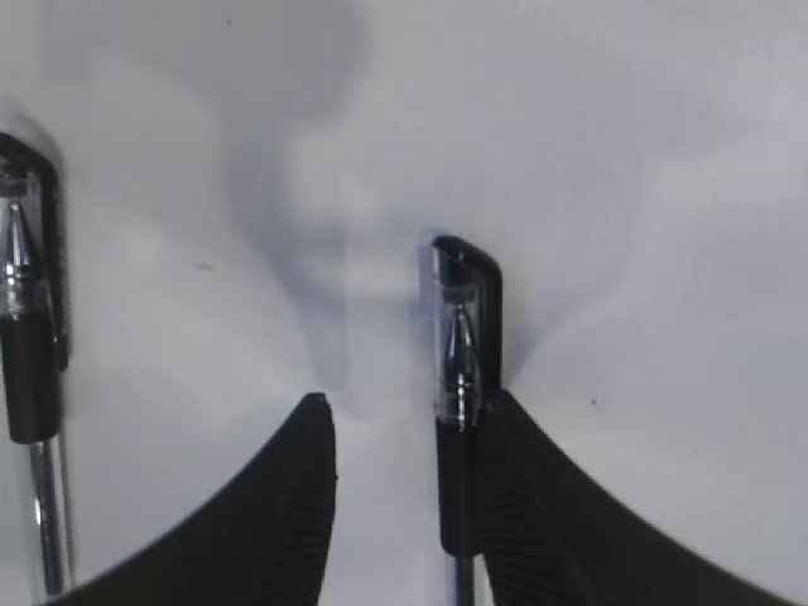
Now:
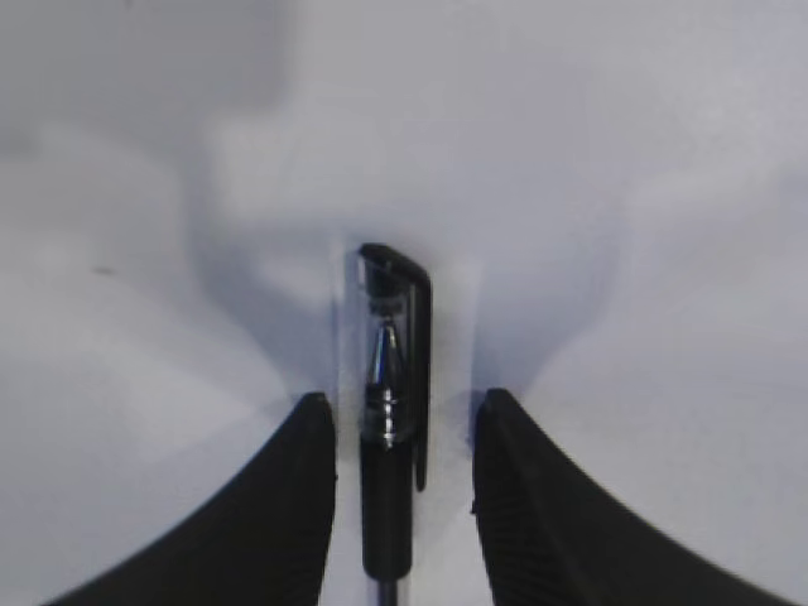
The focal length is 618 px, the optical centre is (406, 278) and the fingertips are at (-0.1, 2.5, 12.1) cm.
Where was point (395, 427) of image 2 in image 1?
[466, 409]
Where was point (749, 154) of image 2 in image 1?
out of view
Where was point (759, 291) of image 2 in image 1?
out of view
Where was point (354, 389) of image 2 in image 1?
[429, 374]
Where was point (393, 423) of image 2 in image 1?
[465, 406]
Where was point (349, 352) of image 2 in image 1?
[425, 340]
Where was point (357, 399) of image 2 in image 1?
[433, 383]
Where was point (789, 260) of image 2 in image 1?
out of view
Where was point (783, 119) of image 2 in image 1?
out of view
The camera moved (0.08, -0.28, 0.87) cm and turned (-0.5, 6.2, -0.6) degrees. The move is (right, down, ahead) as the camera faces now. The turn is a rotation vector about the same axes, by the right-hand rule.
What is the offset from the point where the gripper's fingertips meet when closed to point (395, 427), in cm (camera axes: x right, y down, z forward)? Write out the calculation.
Match in image 1: (466, 409)
Lens distortion: small
Without the rotation = (466, 409) rotated by (0.5, -6.2, 0.6) degrees = (398, 403)
Disparity in y = 403 - 427 = -24 px
Pixels from centre = 403 - 278 = 125 px
Depth = (focal length · move down - pixels from centre · move ahead) / disparity = (618 · (-0.28) - 125 · 0.87) / (-24) = (-173.04 - 108.75) / (-24) = -281.79 / (-24) = 11.7 cm
Right of the camera = (x - centre x) · depth / focal length = (395 - 406) · 11.7 / 618 = -0.2 cm
Down from the camera = (y - centre y) · depth / focal length = (427 - 278) · 11.7 / 618 = 2.8 cm
From the fingertips = (right, down, depth) - fingertips = (-0.2, 2.8, 11.7) - (-0.1, 2.5, 12.1) = (-0.1, 0.3, -0.4) cm
Is that point where the fingertips would close? yes
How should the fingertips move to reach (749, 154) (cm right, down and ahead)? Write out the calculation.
Match in image 1: out of view, so can't triangulate
Depth ≈ 10.4 cm
Right of the camera = (x - centre x) · depth / focal length = (749 - 406) · 10.4 / 618 = 5.8 cm
Down from the camera = (y - centre y) · depth / focal length = (154 - 278) · 10.4 / 618 = -2.1 cm
From the fingertips = (right, down, depth) - fingertips = (5.8, -2.1, 10.4) - (-0.1, 2.5, 12.1) = (5.9, -4.6, -1.7) cm
Is that point where the fingertips would close? no
